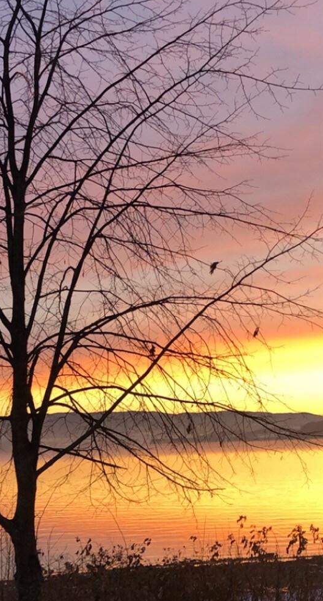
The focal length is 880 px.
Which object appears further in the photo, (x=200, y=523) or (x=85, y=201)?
(x=200, y=523)

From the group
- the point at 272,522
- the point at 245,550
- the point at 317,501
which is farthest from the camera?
the point at 317,501

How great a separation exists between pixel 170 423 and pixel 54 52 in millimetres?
3606

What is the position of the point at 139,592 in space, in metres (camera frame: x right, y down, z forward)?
(-0.26, 3.54, 10.58)

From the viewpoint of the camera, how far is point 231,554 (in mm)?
24992

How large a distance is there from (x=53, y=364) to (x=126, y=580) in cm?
408

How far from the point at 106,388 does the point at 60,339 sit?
61 cm

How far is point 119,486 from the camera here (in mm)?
8294

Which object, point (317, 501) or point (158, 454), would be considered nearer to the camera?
point (158, 454)

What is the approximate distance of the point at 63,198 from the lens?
8.23 meters

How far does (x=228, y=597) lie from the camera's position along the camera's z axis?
36.5 ft

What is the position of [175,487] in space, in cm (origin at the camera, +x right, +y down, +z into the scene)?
(13, 176, 819)

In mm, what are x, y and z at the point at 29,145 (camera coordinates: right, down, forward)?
(-1223, -1438, 8248)

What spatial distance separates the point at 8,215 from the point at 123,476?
2.89 meters

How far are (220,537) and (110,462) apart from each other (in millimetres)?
20265

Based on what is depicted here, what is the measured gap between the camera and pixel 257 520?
32.6 meters

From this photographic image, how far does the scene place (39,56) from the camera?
831 centimetres

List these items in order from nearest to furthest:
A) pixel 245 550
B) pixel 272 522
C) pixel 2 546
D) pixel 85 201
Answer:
pixel 85 201 → pixel 2 546 → pixel 245 550 → pixel 272 522

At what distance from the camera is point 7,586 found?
48.8 ft

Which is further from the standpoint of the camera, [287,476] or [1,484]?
[287,476]

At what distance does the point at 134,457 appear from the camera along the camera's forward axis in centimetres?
800

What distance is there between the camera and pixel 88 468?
9.56 metres

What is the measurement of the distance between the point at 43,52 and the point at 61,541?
20964mm
